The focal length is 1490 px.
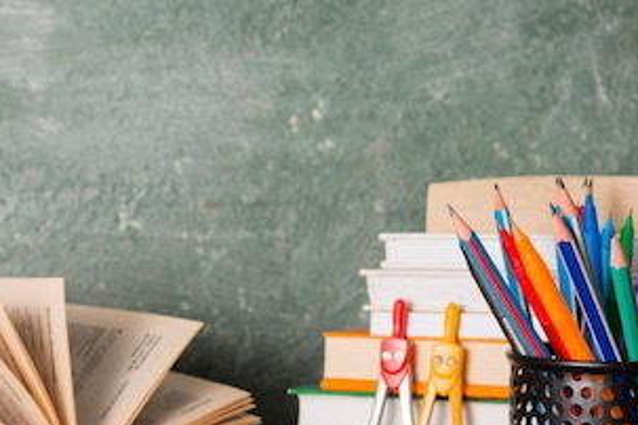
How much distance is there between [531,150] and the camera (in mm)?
1380

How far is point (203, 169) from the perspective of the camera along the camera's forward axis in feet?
4.56

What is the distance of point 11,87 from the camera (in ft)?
4.56

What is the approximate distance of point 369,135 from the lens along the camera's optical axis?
1.39 meters

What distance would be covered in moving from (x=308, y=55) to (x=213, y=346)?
0.29 m

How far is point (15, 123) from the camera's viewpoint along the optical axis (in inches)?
54.7

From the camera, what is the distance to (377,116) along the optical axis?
4.55 ft

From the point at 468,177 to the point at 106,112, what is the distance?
1.13 feet

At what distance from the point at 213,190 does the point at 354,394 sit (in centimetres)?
36

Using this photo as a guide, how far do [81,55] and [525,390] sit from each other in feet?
2.12

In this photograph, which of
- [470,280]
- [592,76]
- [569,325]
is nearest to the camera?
[569,325]

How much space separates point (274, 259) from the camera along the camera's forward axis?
4.57 ft

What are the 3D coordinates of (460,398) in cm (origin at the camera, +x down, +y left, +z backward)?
(13, -10, -105)

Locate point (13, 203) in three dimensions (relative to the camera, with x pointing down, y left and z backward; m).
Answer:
(-0.01, 0.29, -1.39)

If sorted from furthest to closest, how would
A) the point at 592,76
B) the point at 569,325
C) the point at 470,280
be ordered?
1. the point at 592,76
2. the point at 470,280
3. the point at 569,325

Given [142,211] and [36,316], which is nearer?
[36,316]

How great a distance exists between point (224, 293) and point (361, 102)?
8.7 inches

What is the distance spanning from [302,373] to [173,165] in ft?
0.75

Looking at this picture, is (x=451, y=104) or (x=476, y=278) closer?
(x=476, y=278)

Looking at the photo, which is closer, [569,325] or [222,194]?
[569,325]

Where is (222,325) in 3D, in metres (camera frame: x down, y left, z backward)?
(0.11, 0.09, -1.39)

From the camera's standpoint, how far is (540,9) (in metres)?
1.38

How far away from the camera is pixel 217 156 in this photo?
1391 mm
